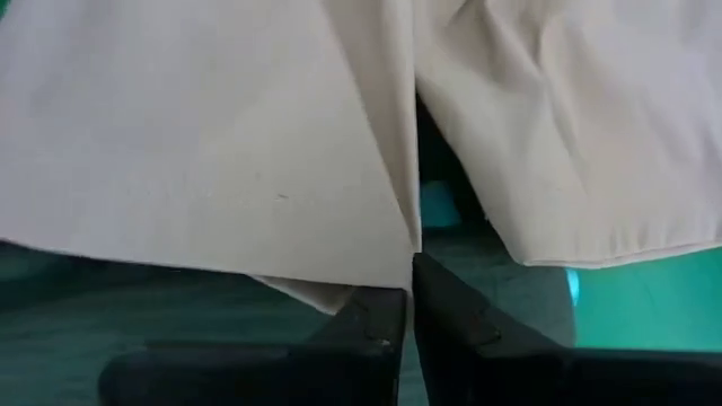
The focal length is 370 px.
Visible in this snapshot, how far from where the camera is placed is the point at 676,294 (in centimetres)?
23.9

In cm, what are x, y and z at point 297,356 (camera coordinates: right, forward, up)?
(-0.6, 3.5, -1.4)

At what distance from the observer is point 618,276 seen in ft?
0.77

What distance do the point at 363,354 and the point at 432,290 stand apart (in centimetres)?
4.8

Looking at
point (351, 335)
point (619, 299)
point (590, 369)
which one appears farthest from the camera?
point (619, 299)

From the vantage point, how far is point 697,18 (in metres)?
0.23

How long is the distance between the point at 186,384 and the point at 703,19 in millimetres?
339

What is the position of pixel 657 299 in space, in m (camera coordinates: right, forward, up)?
(0.193, 0.238, -0.061)

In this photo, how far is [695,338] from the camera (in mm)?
239

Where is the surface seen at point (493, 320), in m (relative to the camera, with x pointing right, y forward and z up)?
(0.023, 0.065, -0.020)

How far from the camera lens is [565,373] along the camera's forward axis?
0.03 meters

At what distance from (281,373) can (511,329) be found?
0.04 metres

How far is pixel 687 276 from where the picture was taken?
0.24m

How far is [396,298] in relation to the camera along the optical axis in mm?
75

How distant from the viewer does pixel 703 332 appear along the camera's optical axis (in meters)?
0.24

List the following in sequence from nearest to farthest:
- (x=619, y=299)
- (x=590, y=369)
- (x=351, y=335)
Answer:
(x=590, y=369) → (x=351, y=335) → (x=619, y=299)

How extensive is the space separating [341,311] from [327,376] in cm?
3.4

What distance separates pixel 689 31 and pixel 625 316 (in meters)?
0.19

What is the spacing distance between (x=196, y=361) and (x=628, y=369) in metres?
0.04

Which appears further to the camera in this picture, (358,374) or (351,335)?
(351,335)

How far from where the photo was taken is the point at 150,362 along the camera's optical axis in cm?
3.5

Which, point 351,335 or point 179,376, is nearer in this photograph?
point 179,376

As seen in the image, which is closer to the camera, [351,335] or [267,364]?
[267,364]
